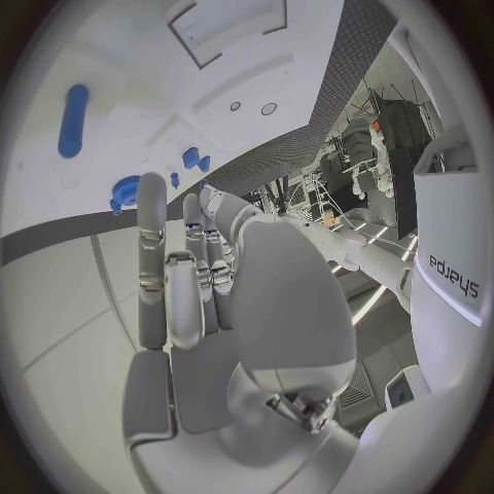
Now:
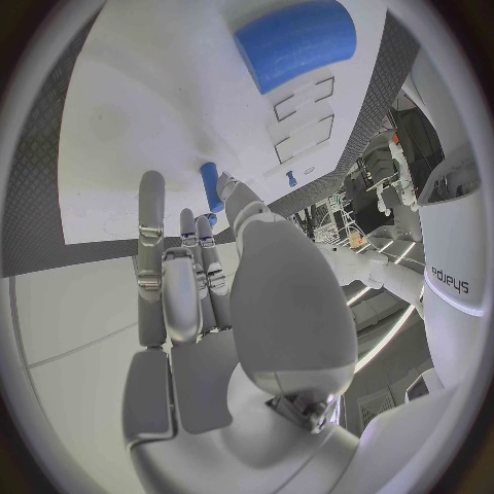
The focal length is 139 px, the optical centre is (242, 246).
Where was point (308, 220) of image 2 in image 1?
[280, 194]
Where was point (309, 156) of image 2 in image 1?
[268, 101]
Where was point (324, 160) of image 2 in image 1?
[291, 112]
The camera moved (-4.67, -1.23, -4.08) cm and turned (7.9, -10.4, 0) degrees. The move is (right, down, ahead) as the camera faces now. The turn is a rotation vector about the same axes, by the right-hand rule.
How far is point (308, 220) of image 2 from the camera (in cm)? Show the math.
Same point in image 1: (280, 194)
Lens distortion: too large to triangulate
Depth ≈ 78.0 cm
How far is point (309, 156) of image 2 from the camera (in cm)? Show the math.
Same point in image 1: (268, 101)
Lens distortion: too large to triangulate
Depth ≈ 18.4 cm
